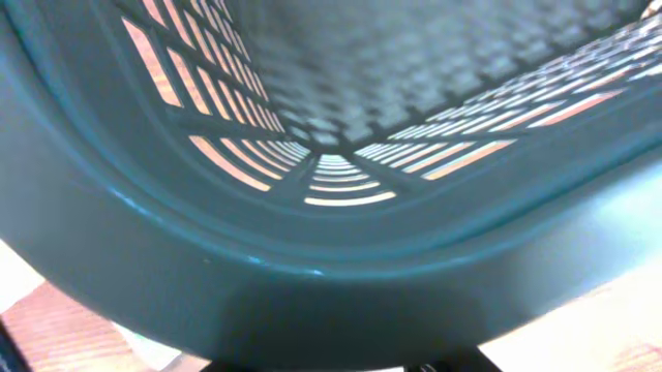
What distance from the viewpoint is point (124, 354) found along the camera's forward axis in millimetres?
326

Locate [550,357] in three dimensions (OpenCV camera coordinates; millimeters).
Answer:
(230, 181, 351)

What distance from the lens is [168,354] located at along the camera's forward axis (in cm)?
32.2

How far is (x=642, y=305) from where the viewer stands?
0.355 meters

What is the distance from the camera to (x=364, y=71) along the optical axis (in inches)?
12.28

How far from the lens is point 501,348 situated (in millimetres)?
347

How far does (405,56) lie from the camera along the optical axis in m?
0.313

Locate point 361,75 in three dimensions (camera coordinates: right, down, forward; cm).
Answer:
(2.7, -10.3, 31.2)

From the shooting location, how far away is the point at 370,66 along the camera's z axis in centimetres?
31.1

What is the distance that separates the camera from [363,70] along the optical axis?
31.2cm

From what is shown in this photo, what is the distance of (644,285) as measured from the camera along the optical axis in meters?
0.354
